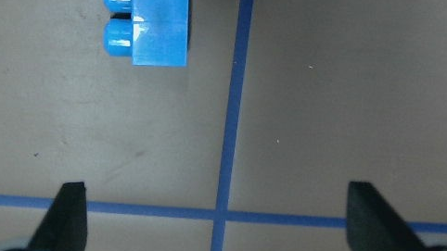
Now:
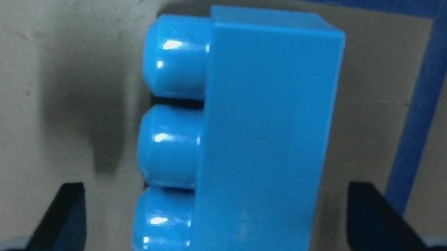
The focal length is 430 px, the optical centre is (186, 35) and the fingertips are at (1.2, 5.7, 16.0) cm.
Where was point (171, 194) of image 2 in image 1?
[120, 18]
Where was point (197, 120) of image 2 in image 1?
out of view
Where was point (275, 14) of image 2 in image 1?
out of view
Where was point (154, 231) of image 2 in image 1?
[112, 37]
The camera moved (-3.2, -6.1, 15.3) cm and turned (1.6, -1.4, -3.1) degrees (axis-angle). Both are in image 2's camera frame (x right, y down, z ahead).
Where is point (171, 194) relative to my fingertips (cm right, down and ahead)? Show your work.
In image 1: (120, 18)
Lens distortion: small
Corrected for the turn = (120, 18) rotated by (-1.6, 1.4, 3.1) degrees = (131, 27)
Shift in y = 27 − 194 = -167 px
Pixels from centre = 27 − 35 = -8 px
Depth = (focal length × move down − pixels from centre × move ahead) ÷ shift = (430 × (-6.1) − (-8) × 15.3) ÷ (-167) = (-2623 − (-122.4)) ÷ (-167) = -2500.6 ÷ (-167) = 15.0 cm
Right of the camera = (x − centre x) × depth ÷ focal length = (171 − 186) × 15.0 ÷ 430 = -0.5 cm
Down from the camera = (y − centre y) × depth ÷ focal length = (194 − 35) × 15.0 ÷ 430 = 5.5 cm
From the fingertips = (right, down, depth) − fingertips = (-0.5, 5.5, 15.0) − (1.2, 5.7, 16.0) = (-1.7, -0.2, -1.0) cm
Between the fingers? yes
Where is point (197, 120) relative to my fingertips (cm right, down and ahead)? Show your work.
In image 1: out of view, so can't triangulate
Depth ≈ 14.1 cm
Right of the camera = (x − centre x) × depth ÷ focal length = (197 − 186) × 14.1 ÷ 430 = 0.4 cm
Down from the camera = (y − centre y) × depth ÷ focal length = (120 − 35) × 14.1 ÷ 430 = 2.8 cm
From the fingertips = (right, down, depth) − fingertips = (0.4, 2.8, 14.1) − (1.2, 5.7, 16.0) = (-0.8, -2.9, -1.9) cm
Between the fingers? no
